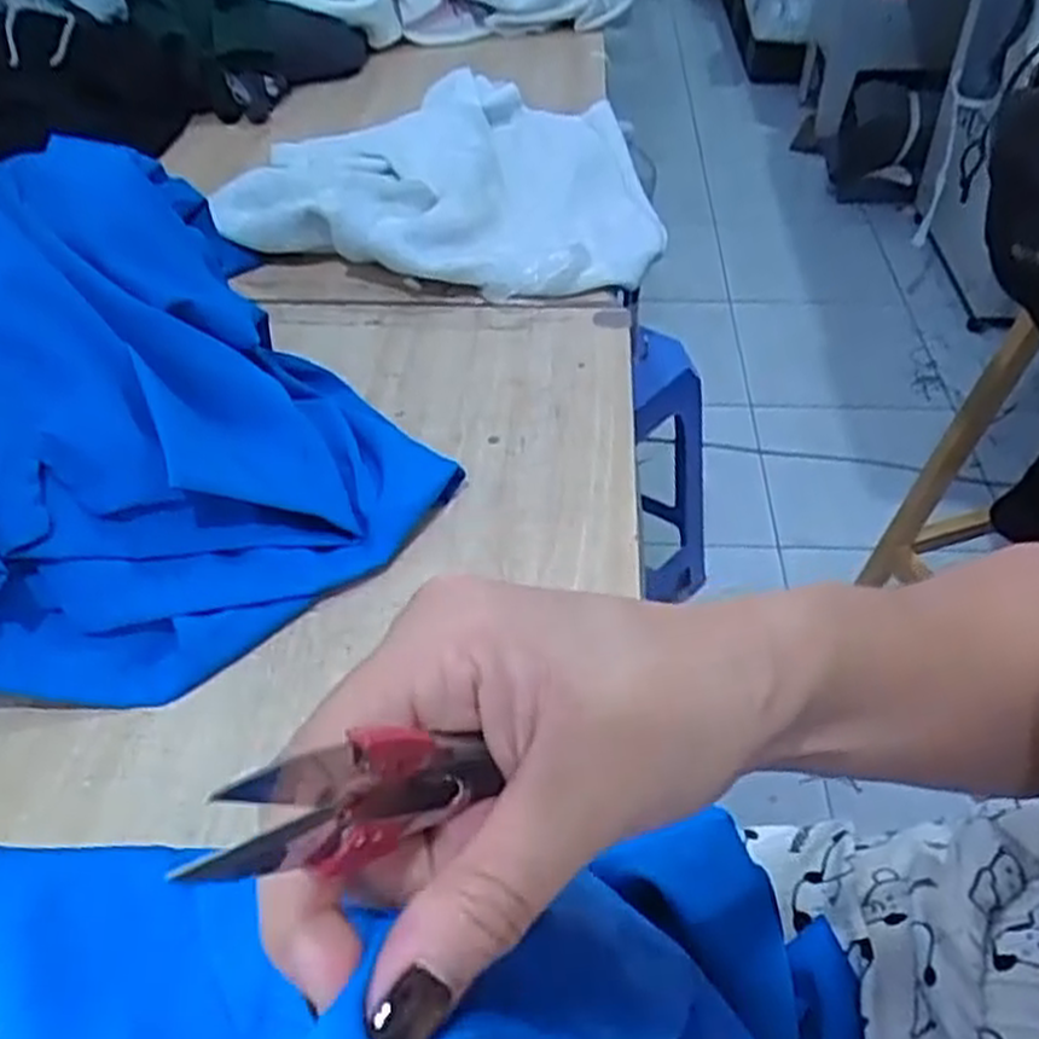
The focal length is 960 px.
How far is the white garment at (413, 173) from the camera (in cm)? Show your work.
Endpoints: (214, 192), (642, 280)
Real size: about 38.5 cm
Apparent size = sqrt((642 - 214)^2 + (280 - 192)^2) = 437 px
Distance from the camera = focal length * real size / apparent size = 960 * 38.5 / 437 = 84.6 cm
